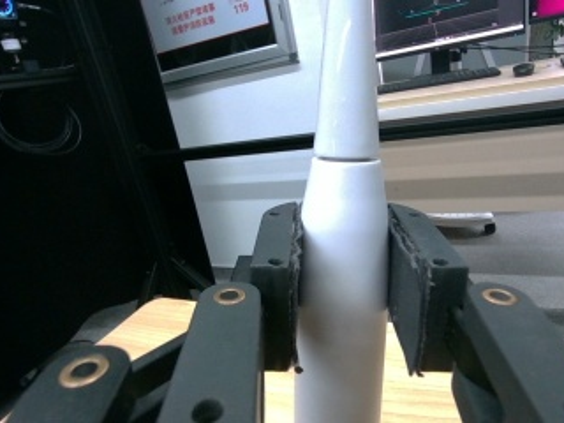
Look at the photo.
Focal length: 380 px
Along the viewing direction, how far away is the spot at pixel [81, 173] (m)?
About 1.38 m.
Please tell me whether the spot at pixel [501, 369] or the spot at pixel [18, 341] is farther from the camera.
The spot at pixel [18, 341].
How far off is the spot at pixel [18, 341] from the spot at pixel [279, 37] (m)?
About 1.26 m.
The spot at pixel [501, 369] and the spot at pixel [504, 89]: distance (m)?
About 1.22 m.
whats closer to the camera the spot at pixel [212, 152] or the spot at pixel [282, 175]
The spot at pixel [212, 152].
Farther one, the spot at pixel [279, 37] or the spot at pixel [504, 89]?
The spot at pixel [279, 37].
